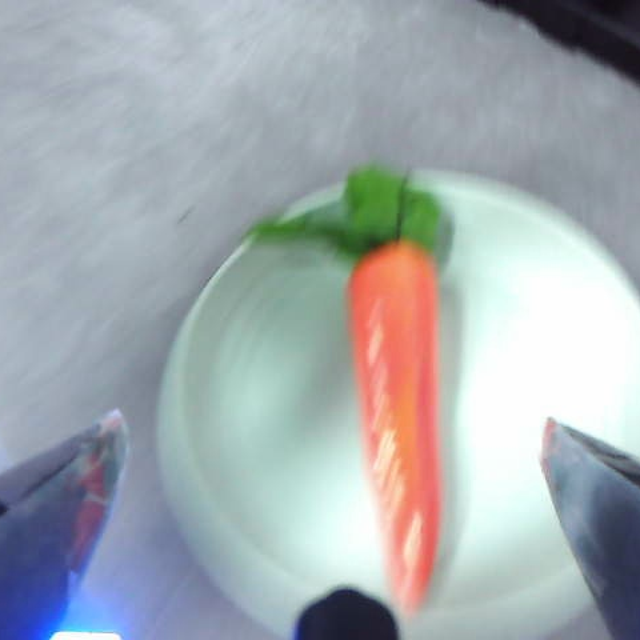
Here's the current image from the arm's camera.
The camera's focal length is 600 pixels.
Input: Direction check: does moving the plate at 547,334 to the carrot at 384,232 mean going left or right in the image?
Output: left
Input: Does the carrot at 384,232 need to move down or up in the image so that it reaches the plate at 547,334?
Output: down
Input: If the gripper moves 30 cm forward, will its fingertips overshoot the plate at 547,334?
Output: Yes
